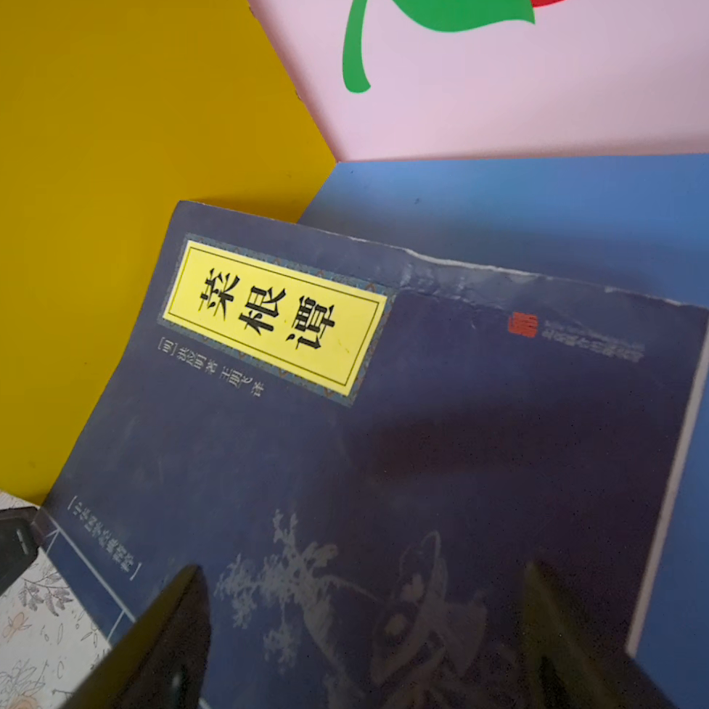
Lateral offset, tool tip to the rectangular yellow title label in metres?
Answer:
left: 0.019m
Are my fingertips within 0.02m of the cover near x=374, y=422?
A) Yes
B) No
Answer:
B
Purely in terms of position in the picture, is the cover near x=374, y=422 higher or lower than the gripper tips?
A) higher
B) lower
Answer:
A
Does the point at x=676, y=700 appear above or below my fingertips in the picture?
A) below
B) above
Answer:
A
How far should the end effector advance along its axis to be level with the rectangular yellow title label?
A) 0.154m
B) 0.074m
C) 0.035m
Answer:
B
